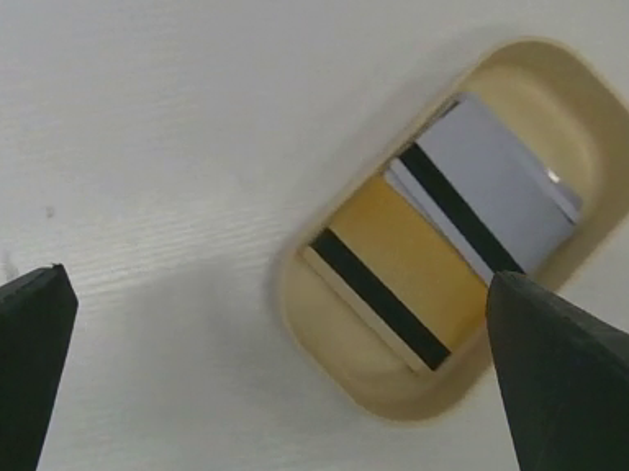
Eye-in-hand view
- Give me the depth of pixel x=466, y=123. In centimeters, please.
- 35.3 cm.
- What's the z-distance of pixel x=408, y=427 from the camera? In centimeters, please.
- 34.8 cm.
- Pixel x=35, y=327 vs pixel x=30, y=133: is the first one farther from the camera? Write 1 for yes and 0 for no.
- 0
